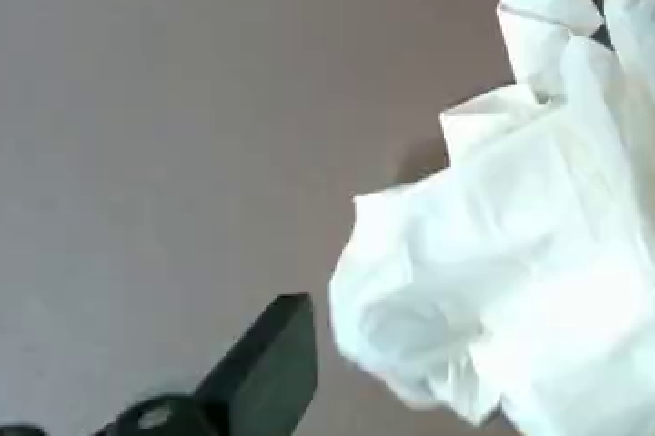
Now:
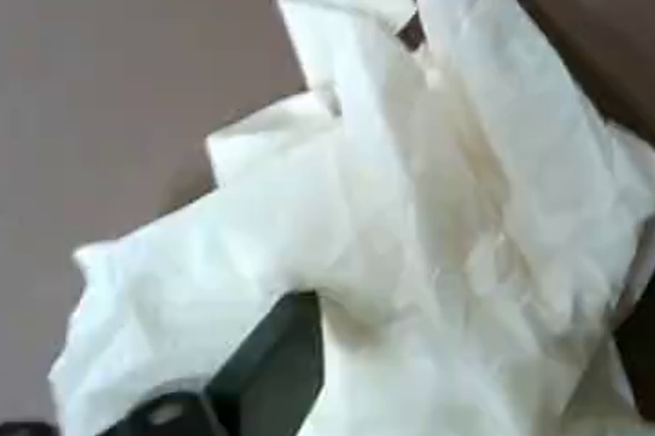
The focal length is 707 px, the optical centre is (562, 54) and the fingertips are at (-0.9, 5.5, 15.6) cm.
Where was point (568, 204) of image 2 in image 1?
out of view
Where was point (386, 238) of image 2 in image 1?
[596, 198]
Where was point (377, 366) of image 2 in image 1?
[591, 292]
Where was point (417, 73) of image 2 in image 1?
[622, 75]
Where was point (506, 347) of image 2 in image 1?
out of view
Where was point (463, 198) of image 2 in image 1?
out of view
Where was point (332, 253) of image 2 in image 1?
[558, 207]
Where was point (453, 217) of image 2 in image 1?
[652, 182]
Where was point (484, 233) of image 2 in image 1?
out of view
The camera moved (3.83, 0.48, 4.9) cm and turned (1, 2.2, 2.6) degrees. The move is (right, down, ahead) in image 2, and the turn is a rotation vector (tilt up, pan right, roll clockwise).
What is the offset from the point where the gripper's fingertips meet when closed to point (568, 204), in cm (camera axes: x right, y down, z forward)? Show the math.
Same point in image 1: out of view, so can't triangulate
Depth ≈ 16.1 cm
Right of the camera = (x - centre x) · depth / focal length = (568 - 562) · 16.1 / 707 = 0.1 cm
Down from the camera = (y - centre y) · depth / focal length = (204 - 54) · 16.1 / 707 = 3.4 cm
From the fingertips = (right, down, depth) - fingertips = (0.1, 3.4, 16.1) - (-0.9, 5.5, 15.6) = (1.0, -2.1, 0.5) cm
Would the fingertips close on that exact spot? no
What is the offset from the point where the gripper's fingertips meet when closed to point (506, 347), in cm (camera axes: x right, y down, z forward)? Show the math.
Same point in image 1: out of view, so can't triangulate
Depth ≈ 15.0 cm
Right of the camera = (x - centre x) · depth / focal length = (506 - 562) · 15.0 / 707 = -1.2 cm
Down from the camera = (y - centre y) · depth / focal length = (347 - 54) · 15.0 / 707 = 6.2 cm
From the fingertips = (right, down, depth) - fingertips = (-1.2, 6.2, 15.0) - (-0.9, 5.5, 15.6) = (-0.3, 0.7, -0.6) cm
Would the fingertips close on that exact spot? yes
